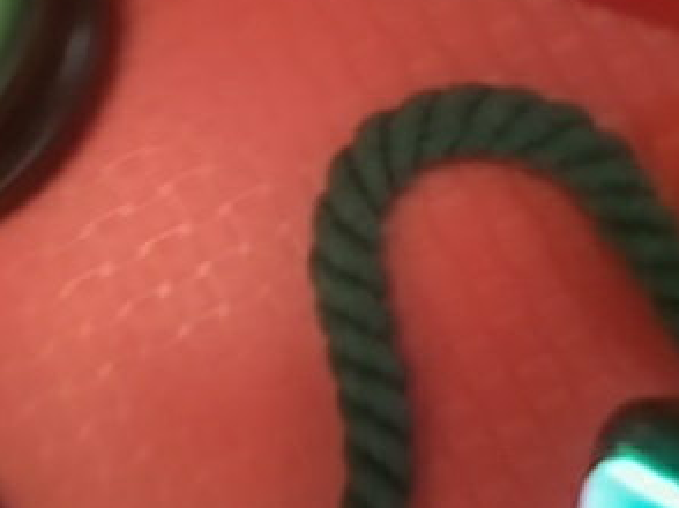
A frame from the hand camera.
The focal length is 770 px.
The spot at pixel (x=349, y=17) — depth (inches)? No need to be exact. 6
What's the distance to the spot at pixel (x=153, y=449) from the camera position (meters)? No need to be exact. 0.14
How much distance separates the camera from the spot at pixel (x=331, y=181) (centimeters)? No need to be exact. 14
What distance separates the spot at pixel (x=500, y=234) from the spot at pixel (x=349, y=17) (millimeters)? 49
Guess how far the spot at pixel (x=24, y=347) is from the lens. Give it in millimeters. 140
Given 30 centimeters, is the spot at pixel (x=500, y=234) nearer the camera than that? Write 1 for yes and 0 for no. 1
